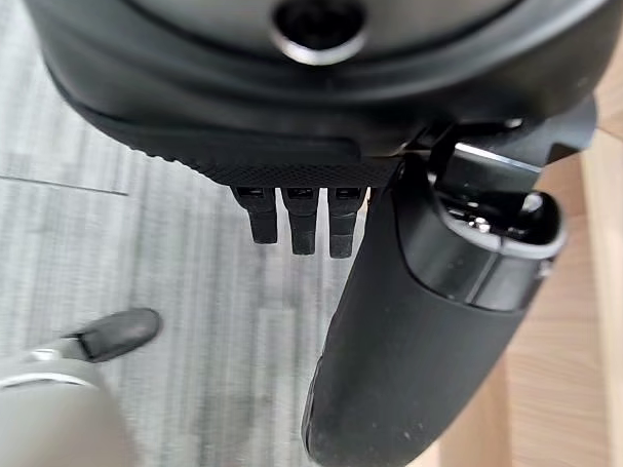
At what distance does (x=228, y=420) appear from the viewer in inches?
22.66

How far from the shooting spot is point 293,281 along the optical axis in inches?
25.82

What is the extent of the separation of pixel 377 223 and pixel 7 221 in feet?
2.199

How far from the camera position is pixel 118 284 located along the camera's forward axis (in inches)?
21.86

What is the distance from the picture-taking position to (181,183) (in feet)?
2.021

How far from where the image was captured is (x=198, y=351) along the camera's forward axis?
0.578 metres

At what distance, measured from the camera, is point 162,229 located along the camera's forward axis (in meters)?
0.592

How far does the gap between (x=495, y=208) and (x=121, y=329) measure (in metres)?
0.620

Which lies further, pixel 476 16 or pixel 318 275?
pixel 318 275

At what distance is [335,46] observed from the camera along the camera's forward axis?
1.93 inches

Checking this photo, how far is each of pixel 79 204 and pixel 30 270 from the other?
0.125m

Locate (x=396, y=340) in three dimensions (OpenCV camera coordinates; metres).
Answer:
(0.020, 0.025, 0.070)

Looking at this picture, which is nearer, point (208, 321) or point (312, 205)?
point (312, 205)

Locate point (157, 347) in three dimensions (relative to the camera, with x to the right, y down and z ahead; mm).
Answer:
(-267, 199, 559)

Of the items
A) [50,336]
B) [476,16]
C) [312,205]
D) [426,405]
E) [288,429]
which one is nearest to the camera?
[476,16]

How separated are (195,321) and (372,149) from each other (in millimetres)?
594

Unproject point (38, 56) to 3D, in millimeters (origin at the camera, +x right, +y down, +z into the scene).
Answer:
(-476, -308, 576)

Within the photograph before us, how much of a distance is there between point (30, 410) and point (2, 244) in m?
0.403

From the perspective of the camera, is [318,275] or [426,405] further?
[318,275]

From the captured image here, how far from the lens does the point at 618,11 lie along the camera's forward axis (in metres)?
0.043

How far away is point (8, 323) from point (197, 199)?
340 mm

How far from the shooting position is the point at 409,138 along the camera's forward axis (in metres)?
0.061

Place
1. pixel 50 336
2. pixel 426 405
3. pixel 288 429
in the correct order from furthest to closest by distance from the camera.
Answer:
pixel 288 429
pixel 50 336
pixel 426 405
